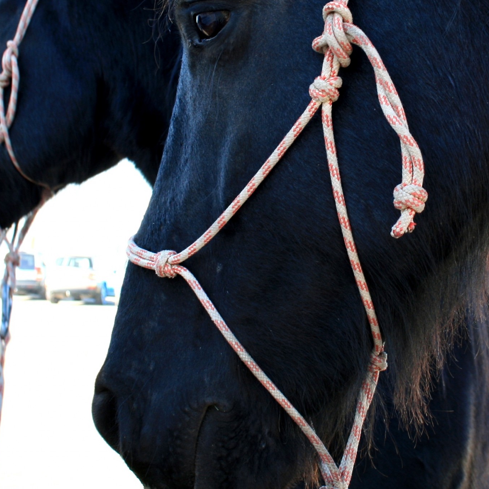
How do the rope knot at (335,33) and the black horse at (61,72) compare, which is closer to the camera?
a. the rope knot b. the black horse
a. the rope knot
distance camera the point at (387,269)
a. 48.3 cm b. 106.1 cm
b. 106.1 cm
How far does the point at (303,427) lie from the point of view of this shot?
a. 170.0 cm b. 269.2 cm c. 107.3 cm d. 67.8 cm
c. 107.3 cm
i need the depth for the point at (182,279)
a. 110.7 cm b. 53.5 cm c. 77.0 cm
a. 110.7 cm
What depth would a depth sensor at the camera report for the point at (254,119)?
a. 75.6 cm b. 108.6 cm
b. 108.6 cm
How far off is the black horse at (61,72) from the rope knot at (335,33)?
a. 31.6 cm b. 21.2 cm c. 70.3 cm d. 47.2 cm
c. 70.3 cm
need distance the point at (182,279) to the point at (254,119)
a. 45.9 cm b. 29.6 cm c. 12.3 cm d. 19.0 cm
d. 19.0 cm
